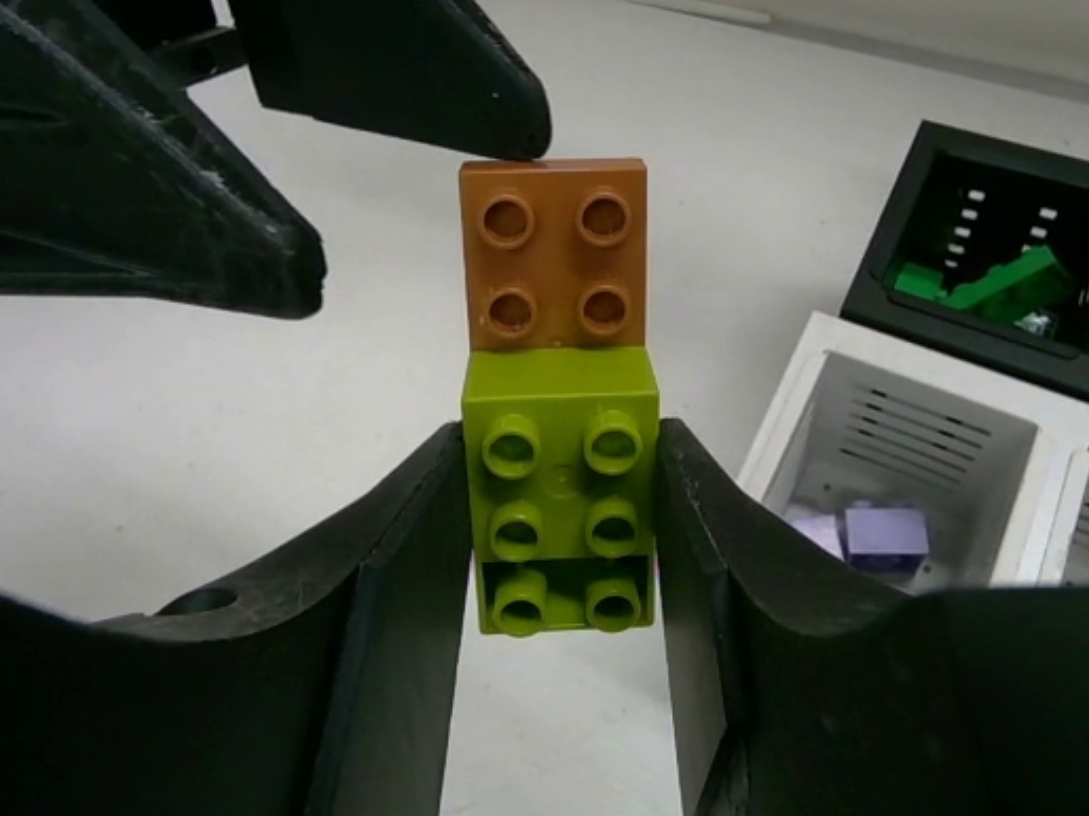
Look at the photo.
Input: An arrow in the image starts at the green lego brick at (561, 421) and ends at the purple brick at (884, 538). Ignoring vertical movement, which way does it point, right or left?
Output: right
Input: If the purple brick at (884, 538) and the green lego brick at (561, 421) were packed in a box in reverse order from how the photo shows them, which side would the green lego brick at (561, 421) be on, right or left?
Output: right
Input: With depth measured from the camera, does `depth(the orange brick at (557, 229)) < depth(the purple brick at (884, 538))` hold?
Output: yes
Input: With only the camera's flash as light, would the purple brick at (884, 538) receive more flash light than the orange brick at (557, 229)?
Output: no
